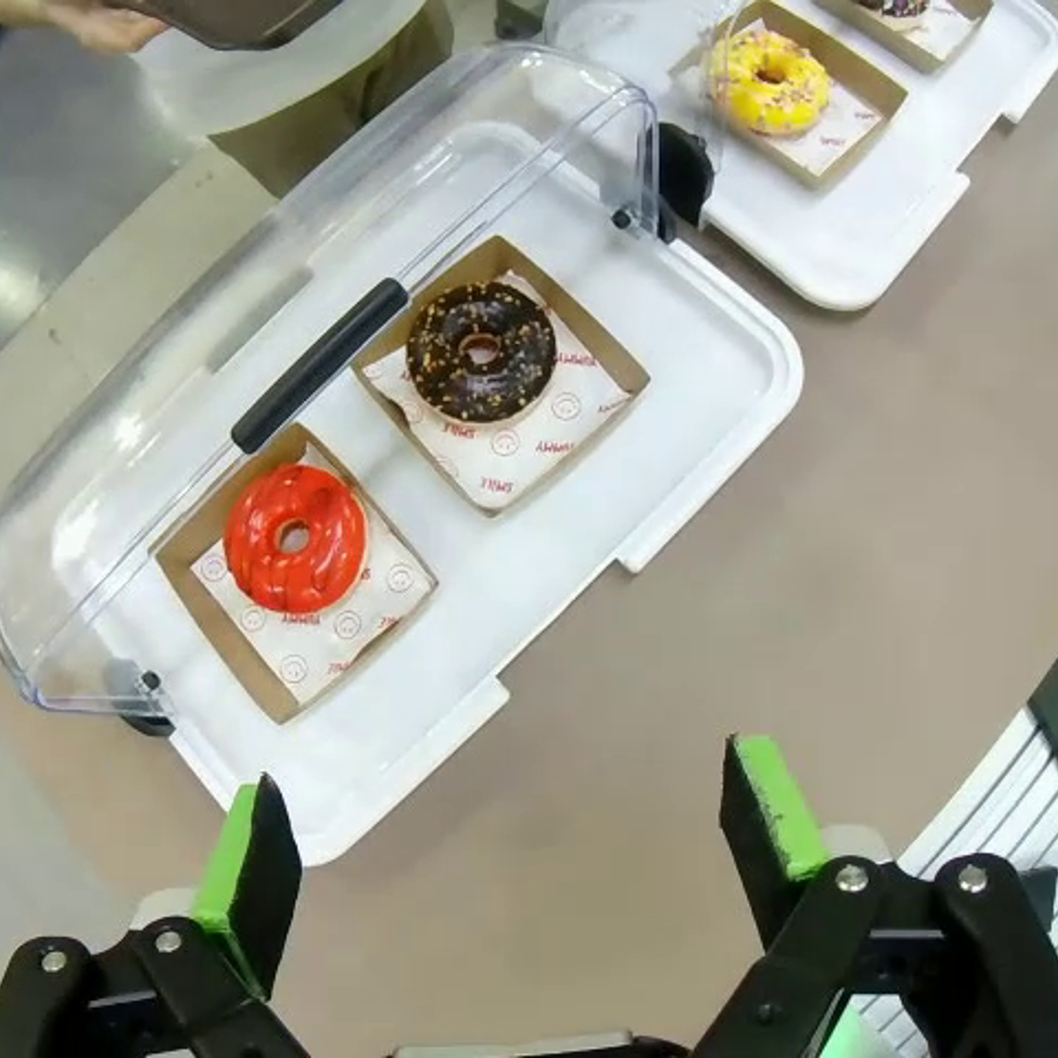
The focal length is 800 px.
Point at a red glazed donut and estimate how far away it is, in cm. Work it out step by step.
Position in the image: (298, 578)
Edge pixels: (294, 466), (294, 611)
Size in pixels = 611 - 466 = 145 px
Real size ≈ 8.9 cm
Depth = focal length * real size / size in pixels = 800 * 8.9 / 145 = 49.1 cm
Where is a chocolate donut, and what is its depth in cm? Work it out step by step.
Position in the image: (481, 351)
Edge pixels: (406, 352), (554, 352)
Size in pixels = 554 - 406 = 148 px
Real size ≈ 9.0 cm
Depth = focal length * real size / size in pixels = 800 * 9.0 / 148 = 48.6 cm
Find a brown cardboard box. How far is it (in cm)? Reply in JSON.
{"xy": [618, 358], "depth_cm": 46.9}
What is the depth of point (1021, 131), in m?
0.46
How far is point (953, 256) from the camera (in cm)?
45.9
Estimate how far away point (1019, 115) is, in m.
0.44
